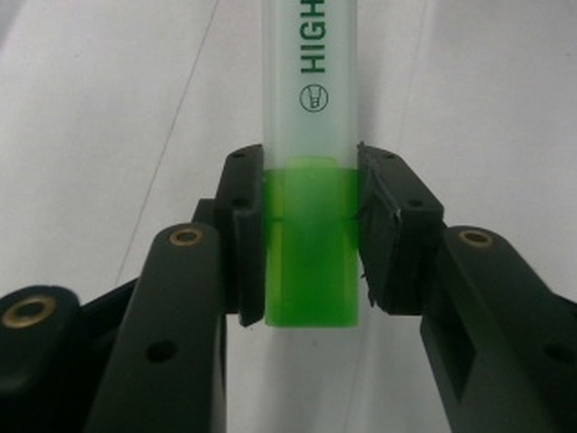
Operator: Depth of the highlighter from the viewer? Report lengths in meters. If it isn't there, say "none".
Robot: about 0.089 m
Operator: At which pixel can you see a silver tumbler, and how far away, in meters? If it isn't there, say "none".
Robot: none
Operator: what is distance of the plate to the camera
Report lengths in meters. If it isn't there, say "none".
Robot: none
